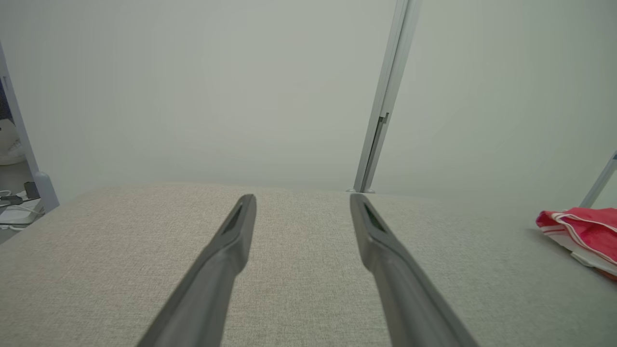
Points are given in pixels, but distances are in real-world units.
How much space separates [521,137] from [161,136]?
106.8cm

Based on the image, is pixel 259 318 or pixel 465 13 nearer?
pixel 259 318

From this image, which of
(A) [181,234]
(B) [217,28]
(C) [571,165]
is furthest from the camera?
(C) [571,165]

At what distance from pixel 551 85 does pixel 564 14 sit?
18.4cm

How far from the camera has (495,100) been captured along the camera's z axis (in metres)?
0.667

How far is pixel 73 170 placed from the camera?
0.650 meters

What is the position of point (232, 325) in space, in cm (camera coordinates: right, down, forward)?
(-6.5, 13.7, 20.2)

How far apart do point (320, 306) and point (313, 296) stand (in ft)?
0.041

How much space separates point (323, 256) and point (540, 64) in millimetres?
806

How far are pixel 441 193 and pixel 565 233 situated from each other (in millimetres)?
442

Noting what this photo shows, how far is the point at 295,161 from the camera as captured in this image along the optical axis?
71.6cm

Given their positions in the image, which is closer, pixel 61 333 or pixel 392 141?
pixel 61 333

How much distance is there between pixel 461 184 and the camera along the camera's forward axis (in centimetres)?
79.8

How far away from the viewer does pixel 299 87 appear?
0.623 m

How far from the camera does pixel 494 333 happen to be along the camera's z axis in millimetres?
223

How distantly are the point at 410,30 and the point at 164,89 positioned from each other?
0.627 m

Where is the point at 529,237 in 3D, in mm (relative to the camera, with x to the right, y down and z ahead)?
(390, 123, 401)

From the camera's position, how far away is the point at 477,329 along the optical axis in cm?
22.4

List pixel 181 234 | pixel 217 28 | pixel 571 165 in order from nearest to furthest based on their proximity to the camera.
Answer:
pixel 181 234 → pixel 217 28 → pixel 571 165

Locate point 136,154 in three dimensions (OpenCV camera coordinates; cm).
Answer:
(-47.3, -3.4, 65.0)

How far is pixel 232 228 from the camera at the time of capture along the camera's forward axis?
0.084m

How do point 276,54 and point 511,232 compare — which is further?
point 276,54

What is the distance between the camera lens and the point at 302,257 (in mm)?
282
